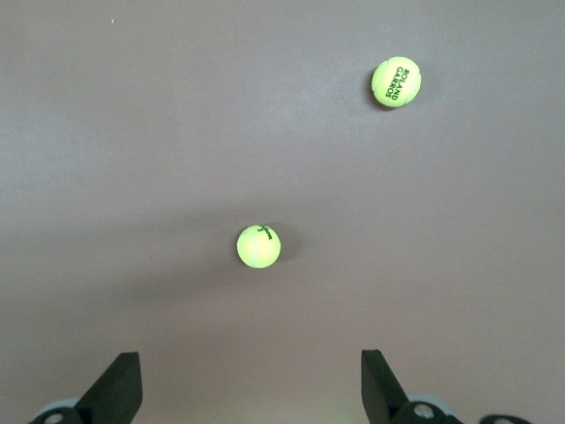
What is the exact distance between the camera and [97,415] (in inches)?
4.46

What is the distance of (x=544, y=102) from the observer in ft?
1.932

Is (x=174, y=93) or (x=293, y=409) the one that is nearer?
(x=174, y=93)

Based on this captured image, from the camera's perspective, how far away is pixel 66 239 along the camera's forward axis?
0.623 metres

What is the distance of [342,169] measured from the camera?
0.607 metres

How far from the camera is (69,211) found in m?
0.614

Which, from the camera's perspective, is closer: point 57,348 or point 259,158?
point 259,158

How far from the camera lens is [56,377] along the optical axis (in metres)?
0.668

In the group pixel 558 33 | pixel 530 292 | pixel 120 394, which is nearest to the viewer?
pixel 120 394

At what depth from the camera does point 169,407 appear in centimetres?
68.0

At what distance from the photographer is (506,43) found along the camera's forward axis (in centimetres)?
57.3

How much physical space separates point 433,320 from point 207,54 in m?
0.580

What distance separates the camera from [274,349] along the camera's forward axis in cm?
66.1

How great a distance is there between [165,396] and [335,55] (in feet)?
2.158

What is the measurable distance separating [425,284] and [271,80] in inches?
16.63

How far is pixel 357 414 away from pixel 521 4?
72.8 cm

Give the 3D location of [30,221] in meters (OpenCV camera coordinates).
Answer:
(-0.423, 0.015, 0.616)

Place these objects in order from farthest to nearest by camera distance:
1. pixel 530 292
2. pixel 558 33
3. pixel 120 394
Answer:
pixel 530 292
pixel 558 33
pixel 120 394

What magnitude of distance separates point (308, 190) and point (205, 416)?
0.463 metres

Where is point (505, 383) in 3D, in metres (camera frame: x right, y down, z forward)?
(0.407, 0.313, 0.676)

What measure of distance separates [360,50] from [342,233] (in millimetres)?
287

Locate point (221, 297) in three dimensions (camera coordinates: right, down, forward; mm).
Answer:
(-106, 148, 643)

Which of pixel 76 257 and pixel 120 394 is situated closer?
pixel 120 394
